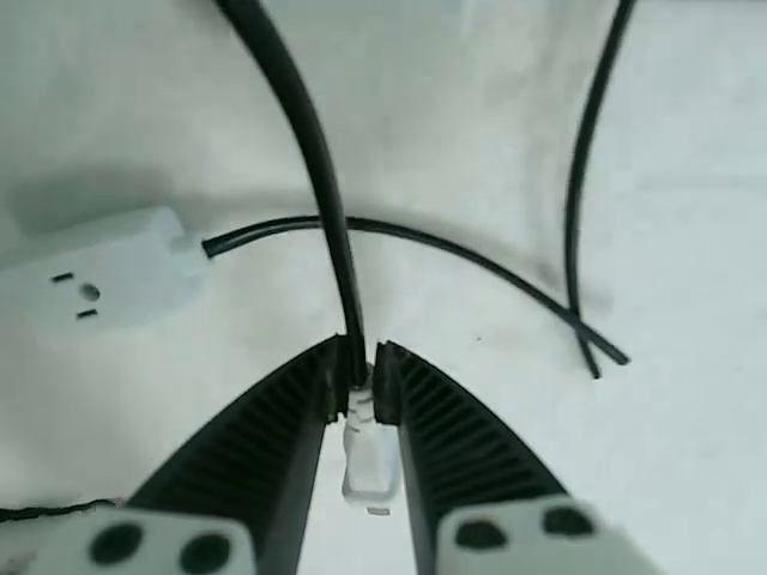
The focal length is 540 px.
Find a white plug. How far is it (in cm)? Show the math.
Pixel: (124, 268)
Edge pixels: (90, 221), (112, 326)
Size in pixels = sqrt((112 - 90)**2 + (326 - 221)**2) = 107 px
Physical size ~ 3.0 cm
Depth = focal length * physical size / size in pixels = 540 * 3.0 / 107 = 15.1 cm
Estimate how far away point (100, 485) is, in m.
0.21
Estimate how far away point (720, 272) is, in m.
0.16
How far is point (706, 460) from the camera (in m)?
0.19
